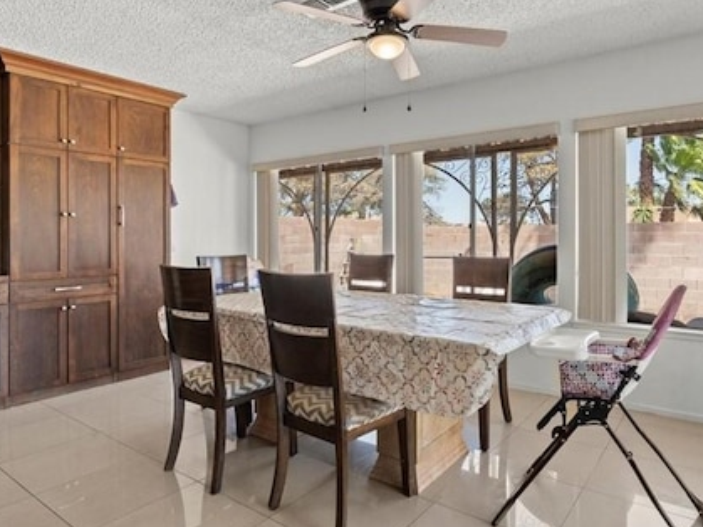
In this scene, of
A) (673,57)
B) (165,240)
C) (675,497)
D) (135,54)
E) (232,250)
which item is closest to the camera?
(675,497)

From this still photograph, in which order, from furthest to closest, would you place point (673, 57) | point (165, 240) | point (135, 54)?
point (165, 240) > point (135, 54) > point (673, 57)

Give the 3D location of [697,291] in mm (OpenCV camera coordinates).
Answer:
(2381, 188, 3135)

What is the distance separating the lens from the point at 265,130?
18.8 feet

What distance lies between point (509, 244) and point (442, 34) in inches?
82.8

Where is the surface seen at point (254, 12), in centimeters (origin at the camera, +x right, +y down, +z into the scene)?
(-57, -149, 281)

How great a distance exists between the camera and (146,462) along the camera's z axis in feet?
9.06

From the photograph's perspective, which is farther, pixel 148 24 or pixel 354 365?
pixel 148 24

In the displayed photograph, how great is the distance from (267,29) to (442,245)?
7.58 feet

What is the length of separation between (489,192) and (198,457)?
2.92 meters

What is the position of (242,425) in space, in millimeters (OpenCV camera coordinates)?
(-649, 975, 3064)

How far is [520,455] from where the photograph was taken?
2663 millimetres

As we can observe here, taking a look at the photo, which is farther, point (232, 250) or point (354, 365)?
point (232, 250)

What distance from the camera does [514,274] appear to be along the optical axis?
3.93 meters

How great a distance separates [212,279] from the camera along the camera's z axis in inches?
93.0

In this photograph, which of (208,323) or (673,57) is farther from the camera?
(673,57)

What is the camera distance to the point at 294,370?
210 cm

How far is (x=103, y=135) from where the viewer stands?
4107 millimetres

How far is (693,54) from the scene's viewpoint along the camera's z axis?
2.92 metres

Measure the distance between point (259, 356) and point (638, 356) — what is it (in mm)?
1810

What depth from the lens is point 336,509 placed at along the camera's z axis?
209 cm

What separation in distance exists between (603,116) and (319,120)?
2.91 m

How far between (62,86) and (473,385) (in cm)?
384
